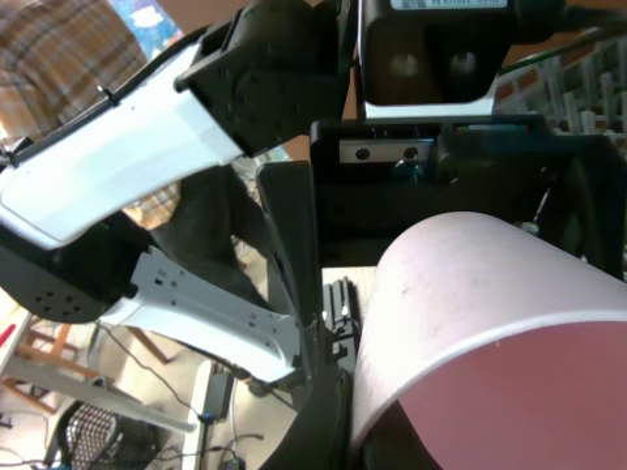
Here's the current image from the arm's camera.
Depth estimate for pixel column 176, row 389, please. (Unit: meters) ~2.143 m.
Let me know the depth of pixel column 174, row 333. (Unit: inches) ~16.6 in.
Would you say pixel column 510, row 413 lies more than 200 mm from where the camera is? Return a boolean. False
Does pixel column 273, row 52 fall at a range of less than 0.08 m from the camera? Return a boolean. False
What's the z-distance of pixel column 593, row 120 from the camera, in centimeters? ~58.9 cm.
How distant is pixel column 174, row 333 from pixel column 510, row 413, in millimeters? ~362 mm.
